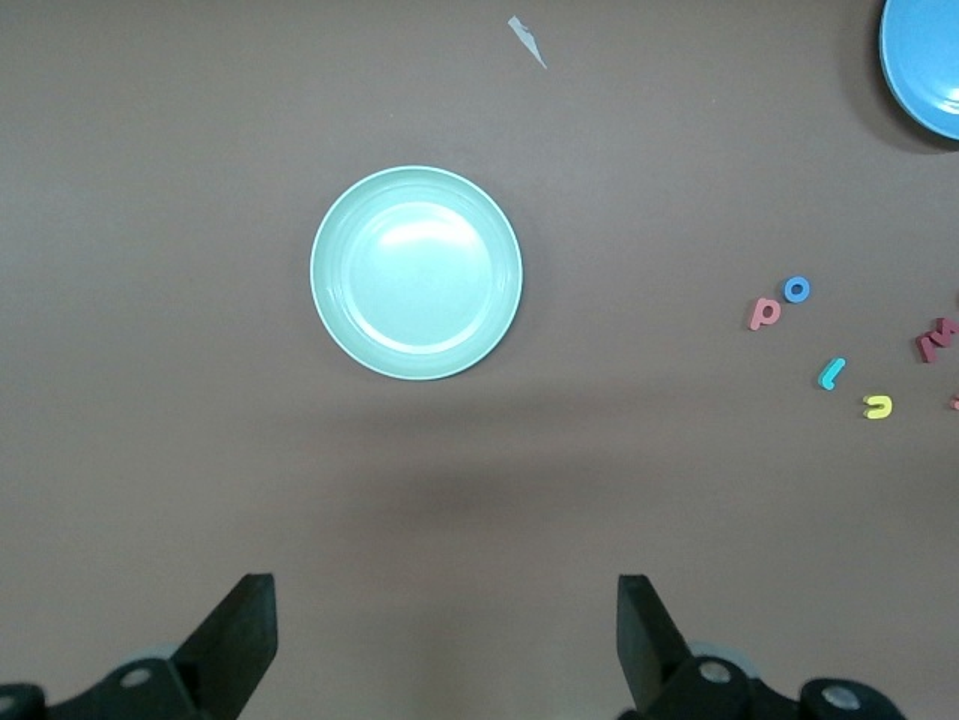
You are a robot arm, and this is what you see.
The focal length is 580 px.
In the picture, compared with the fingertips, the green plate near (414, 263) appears higher.
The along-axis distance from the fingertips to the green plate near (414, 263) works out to 40.5 cm.
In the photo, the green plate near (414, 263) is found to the left of the gripper.
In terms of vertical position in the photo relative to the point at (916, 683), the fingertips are further up.
